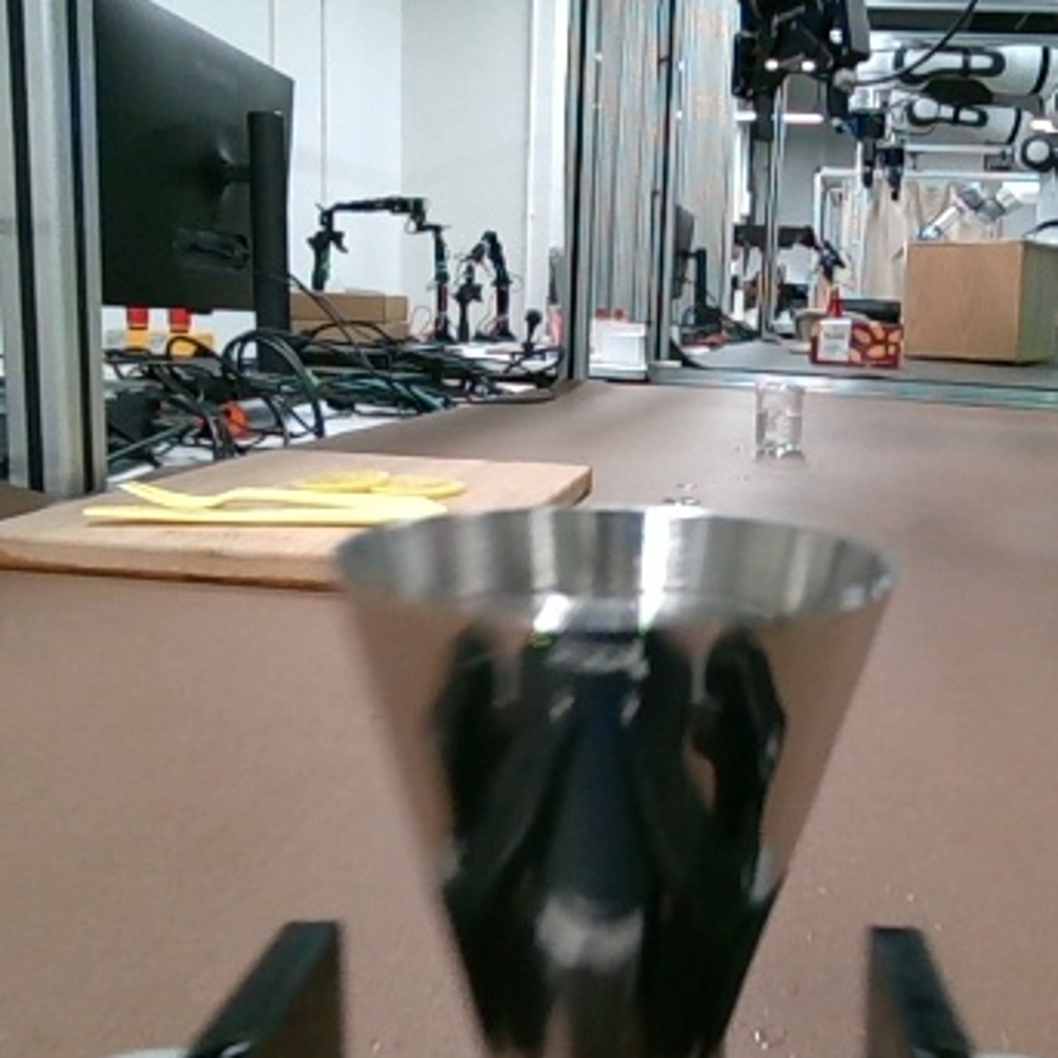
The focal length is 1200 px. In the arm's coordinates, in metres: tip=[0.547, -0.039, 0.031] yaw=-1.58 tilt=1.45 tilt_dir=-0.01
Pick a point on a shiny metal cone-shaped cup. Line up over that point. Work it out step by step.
Shiny metal cone-shaped cup: pixel (618, 689)
Where the gripper would land: (605, 970)
Gap right in the picture: about 0.004 m
Gap up in the picture: about -0.062 m, after correcting for the viewing angle (in raw pixels, the point is above the landing spot)
Picture right, in the arm's axes = (cos(yaw), sin(yaw)) = (cos(-1.58), sin(-1.58)) = (-0.009, -1.000)
Picture up, in the arm's axes = (-sin(yaw), cos(yaw)) = (1.000, -0.009)
Move = gap right * picture right + gap up * picture up = 0.004 * (-0.009, -1.000) + (-0.062) * (1.000, -0.009) = (-0.062, -0.003) m
Target = tip + move = (0.547, -0.039) + (-0.062, -0.003) = (0.485, -0.042) m
Length of the move = sqrt((-0.062)^2 + (-0.003)^2) = 0.062 m
Lined up already (within 0.02 m)? 0.062 >= 0.02, so no
